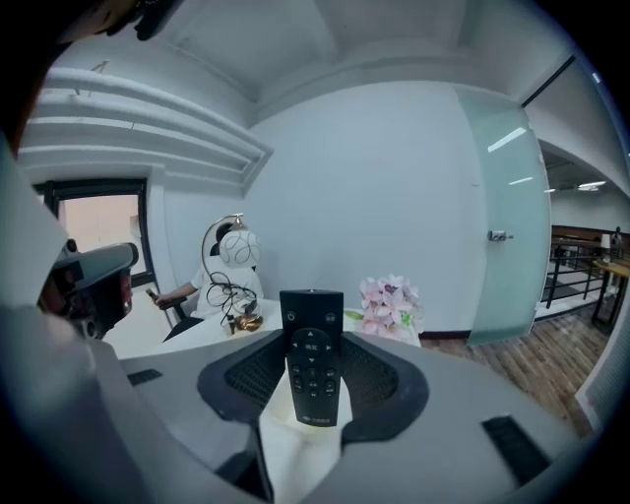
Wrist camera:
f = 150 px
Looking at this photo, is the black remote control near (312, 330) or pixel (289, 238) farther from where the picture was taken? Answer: Pixel (289, 238).
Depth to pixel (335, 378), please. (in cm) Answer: 9.8 centimetres.
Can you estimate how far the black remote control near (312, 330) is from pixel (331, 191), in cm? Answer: 129.2 centimetres.
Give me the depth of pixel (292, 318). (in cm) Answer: 10.1 centimetres.
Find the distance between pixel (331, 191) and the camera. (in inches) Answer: 48.0 inches.
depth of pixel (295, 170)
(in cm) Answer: 132.3 centimetres.
